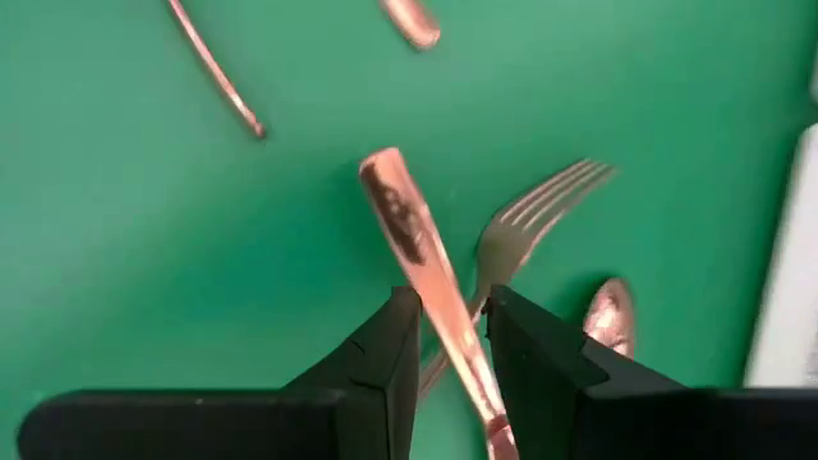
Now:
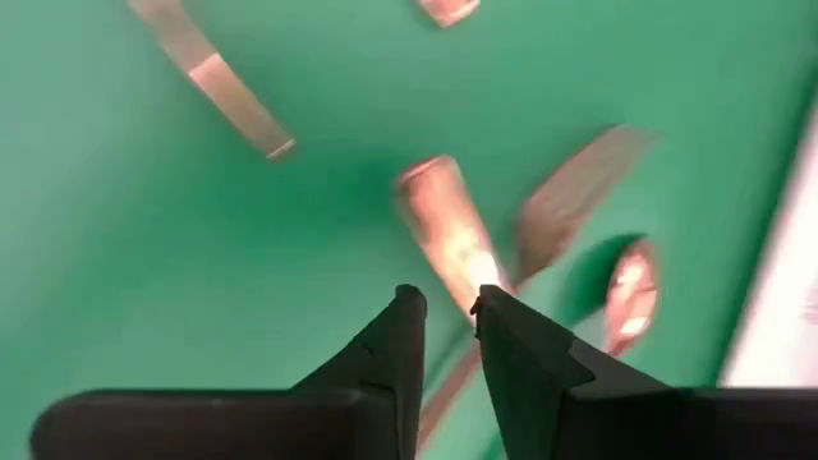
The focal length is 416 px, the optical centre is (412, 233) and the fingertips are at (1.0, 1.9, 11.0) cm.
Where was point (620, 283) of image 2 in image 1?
[593, 328]
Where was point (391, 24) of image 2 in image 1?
[372, 42]
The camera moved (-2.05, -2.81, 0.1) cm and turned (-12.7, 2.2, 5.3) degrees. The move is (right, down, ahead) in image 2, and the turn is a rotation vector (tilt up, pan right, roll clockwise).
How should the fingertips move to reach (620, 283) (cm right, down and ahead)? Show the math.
In image 1: (593, 328)
Lens distortion: small
With the camera's turn undone = (593, 328) rotated by (12.7, -2.2, -5.3) degrees = (574, 218)
Parallax in y = 218 - 283 = -65 px
Pixels from centre = 218 - 233 = -15 px
Depth = (focal length * move down - pixels from centre * move ahead) / parallax = (416 * (-2.81) - (-15) * 0.1) / (-65) = (-1168.96 - (-1.5)) / (-65) = -1167.46 / (-65) = 18.0 cm
Right of the camera = (x - centre x) * depth / focal length = (620 - 412) * 18.0 / 416 = 9.0 cm
Down from the camera = (y - centre y) * depth / focal length = (283 - 233) * 18.0 / 416 = 2.2 cm
From the fingertips = (right, down, depth) - fingertips = (9.0, 2.2, 18.0) - (1.0, 1.9, 11.0) = (8.0, 0.3, 7.0) cm
Between the fingers? no
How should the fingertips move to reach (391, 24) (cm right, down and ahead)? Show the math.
In image 1: (372, 42)
Lens distortion: small
With the camera's turn undone = (372, 42) rotated by (12.7, -2.2, -5.3) degrees = (324, -80)
Parallax in y = -80 - 24 = -104 px
Pixels from centre = -80 - 233 = -313 px
Depth = (focal length * move down - pixels from centre * move ahead) / parallax = (416 * (-2.81) - (-313) * 0.1) / (-104) = (-1168.96 - (-31.3)) / (-104) = -1137.66 / (-104) = 10.9 cm
Right of the camera = (x - centre x) * depth / focal length = (391 - 412) * 10.9 / 416 = -0.6 cm
Down from the camera = (y - centre y) * depth / focal length = (24 - 233) * 10.9 / 416 = -5.5 cm
From the fingertips = (right, down, depth) - fingertips = (-0.6, -5.5, 10.9) - (1.0, 1.9, 11.0) = (-1.6, -7.4, -0.1) cm
Between the fingers? no
